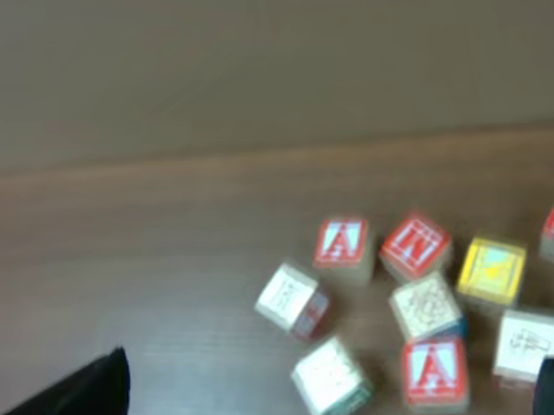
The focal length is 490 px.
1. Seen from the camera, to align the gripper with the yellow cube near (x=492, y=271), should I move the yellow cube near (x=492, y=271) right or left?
left
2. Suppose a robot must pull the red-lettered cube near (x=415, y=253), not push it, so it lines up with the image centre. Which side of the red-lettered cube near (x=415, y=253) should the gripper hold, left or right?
left
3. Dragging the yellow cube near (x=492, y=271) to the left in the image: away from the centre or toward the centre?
toward the centre
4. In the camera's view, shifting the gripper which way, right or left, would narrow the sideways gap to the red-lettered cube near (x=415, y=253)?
right
